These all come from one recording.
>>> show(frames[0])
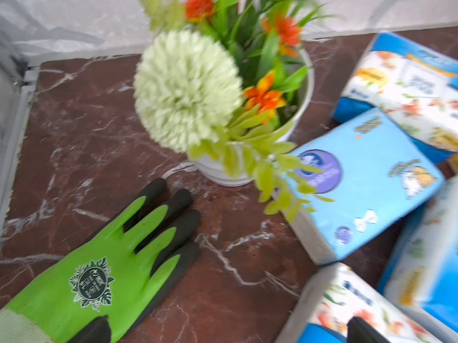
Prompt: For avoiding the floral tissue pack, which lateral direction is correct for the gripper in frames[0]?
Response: Left.

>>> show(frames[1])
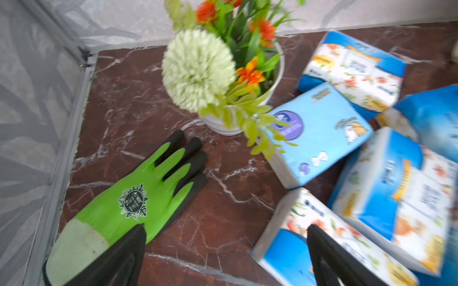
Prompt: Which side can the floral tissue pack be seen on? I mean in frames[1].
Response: Right.

